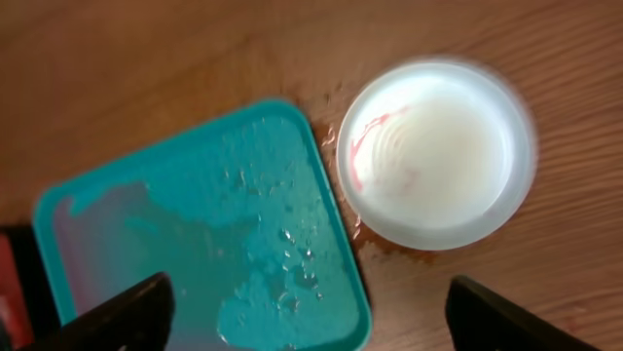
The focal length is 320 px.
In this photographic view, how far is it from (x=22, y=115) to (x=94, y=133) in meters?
0.133

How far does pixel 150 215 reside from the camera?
41.6cm

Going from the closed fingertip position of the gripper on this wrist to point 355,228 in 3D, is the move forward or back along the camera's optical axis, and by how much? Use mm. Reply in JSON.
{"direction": "forward", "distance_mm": 265}

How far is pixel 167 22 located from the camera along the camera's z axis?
411mm

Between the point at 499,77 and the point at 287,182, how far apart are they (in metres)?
0.254

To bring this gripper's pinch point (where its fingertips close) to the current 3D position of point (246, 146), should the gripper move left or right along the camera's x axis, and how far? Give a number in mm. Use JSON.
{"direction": "left", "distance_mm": 75}

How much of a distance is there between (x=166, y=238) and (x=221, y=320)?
0.413 ft

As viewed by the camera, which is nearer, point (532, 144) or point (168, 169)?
point (532, 144)

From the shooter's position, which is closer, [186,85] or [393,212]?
[393,212]

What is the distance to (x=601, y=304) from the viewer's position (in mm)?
308

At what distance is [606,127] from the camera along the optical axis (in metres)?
0.306

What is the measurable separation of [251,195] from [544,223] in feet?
1.040

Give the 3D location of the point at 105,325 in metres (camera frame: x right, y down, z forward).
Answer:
(-0.042, 0.031, 0.065)

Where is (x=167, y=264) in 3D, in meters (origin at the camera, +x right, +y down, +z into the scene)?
(-0.184, 0.118, 0.411)

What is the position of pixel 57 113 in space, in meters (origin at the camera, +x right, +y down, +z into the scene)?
(-0.361, -0.087, 0.451)

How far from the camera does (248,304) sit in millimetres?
388

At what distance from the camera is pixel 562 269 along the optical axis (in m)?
0.315

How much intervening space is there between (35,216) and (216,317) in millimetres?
299

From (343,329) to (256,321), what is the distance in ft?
0.348

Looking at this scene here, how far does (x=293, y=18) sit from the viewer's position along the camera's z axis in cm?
37.4

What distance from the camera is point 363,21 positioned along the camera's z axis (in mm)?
356

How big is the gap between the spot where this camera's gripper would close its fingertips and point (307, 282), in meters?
0.292

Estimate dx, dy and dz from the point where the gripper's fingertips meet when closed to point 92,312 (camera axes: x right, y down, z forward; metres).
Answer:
(-0.046, -0.005, -0.027)

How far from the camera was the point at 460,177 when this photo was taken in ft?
1.078
